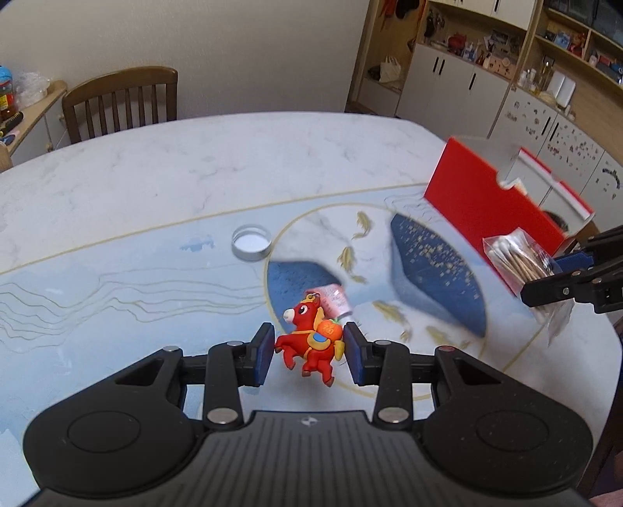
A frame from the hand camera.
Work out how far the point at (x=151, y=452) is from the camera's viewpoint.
Somewhere near 4 centimeters.
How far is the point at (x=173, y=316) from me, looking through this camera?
That's 23 centimeters.
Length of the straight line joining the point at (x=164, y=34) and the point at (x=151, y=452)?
It comes to 122 centimeters.
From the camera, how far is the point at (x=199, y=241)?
That's 29 centimeters.
